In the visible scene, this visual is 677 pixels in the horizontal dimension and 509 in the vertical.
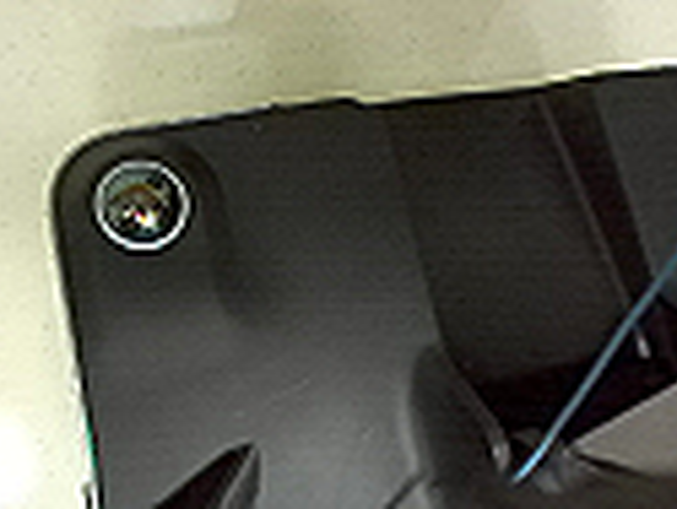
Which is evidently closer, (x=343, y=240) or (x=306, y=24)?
(x=343, y=240)

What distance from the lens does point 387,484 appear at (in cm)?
30.0

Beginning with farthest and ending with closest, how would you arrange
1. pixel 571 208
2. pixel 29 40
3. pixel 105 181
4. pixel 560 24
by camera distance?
pixel 560 24
pixel 29 40
pixel 571 208
pixel 105 181

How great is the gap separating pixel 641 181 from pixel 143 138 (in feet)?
1.251

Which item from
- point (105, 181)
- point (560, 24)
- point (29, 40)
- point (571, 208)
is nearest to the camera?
point (105, 181)

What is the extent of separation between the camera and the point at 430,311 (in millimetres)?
328

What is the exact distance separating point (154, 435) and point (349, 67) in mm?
530

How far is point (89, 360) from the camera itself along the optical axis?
28.1cm

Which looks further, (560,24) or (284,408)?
(560,24)

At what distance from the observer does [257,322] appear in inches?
12.01

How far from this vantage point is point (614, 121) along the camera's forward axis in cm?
40.9

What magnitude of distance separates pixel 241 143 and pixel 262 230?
0.194 feet

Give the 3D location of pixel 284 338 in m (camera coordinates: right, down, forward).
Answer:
(-0.034, 0.053, 0.307)

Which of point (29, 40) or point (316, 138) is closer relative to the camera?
point (316, 138)

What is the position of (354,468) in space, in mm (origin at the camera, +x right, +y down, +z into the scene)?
(10, 131, 299)

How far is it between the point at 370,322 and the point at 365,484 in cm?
9.8

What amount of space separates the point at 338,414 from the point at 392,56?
1.744 feet

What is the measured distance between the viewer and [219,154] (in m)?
0.315

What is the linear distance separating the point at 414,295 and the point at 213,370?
0.137 m

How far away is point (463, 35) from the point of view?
71.1 cm

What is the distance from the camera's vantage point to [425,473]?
11.91 inches

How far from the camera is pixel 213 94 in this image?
60.1 cm

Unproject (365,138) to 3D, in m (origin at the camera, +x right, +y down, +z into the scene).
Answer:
(0.019, -0.081, 0.340)
